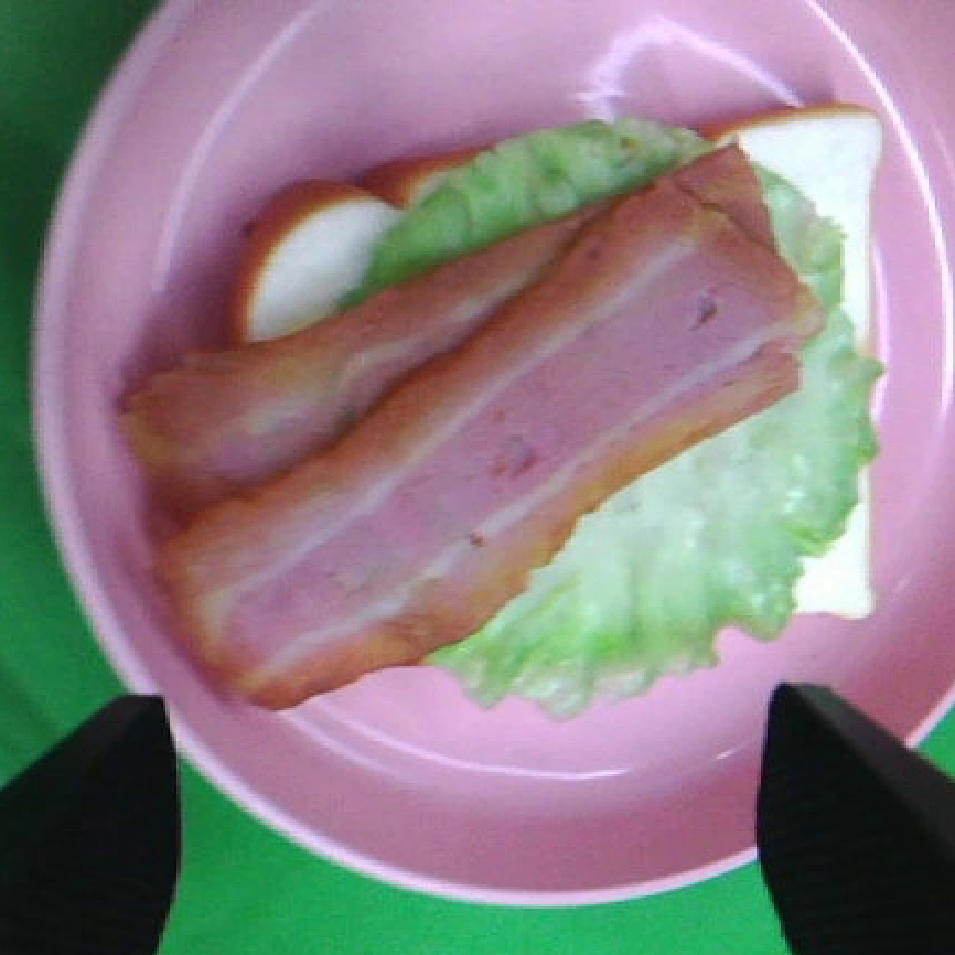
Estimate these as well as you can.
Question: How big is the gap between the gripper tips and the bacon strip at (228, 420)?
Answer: 9.1 cm

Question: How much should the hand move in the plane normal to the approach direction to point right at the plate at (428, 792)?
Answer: left 0.6 cm; down 7.1 cm

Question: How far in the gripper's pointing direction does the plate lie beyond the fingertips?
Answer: 9.0 cm

